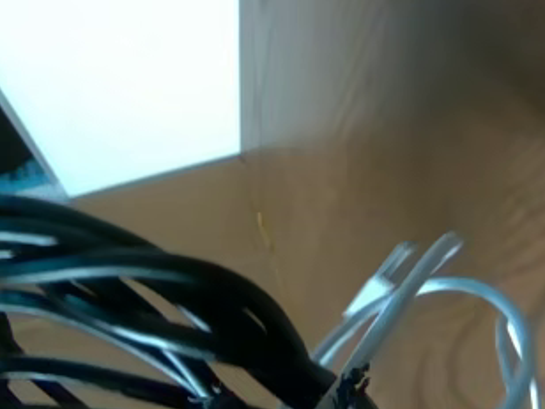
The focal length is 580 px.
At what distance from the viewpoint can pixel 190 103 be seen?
94.8cm

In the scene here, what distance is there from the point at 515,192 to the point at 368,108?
0.563 feet

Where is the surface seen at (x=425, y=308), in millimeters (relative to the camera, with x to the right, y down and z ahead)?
(114, 78, 424)

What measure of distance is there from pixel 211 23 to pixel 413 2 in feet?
1.700

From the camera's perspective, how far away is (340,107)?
485 mm

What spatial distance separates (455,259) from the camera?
0.353 meters

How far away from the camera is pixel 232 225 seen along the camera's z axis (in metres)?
1.090

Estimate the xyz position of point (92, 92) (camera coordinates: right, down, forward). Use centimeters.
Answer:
(-26.9, -16.7, 86.8)

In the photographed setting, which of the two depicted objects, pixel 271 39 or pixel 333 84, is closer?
pixel 333 84

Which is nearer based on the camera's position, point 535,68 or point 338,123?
point 535,68

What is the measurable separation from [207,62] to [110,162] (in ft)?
0.970

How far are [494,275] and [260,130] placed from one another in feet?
1.822

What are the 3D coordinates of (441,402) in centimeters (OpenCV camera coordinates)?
(13.2, 15.4, 43.9)

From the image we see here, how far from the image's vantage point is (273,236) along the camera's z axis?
954mm

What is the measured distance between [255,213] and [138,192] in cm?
23.3

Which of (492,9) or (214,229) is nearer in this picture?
(492,9)

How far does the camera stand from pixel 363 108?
0.438 m

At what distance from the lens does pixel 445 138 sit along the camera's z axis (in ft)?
1.085

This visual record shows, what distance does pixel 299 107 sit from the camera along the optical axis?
606 millimetres

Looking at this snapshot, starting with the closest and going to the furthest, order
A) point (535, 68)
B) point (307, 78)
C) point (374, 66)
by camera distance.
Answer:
1. point (535, 68)
2. point (374, 66)
3. point (307, 78)

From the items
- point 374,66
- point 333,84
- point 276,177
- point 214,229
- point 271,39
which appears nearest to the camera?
point 374,66

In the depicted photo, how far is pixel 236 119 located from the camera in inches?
40.14

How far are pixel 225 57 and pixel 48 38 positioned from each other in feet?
0.822
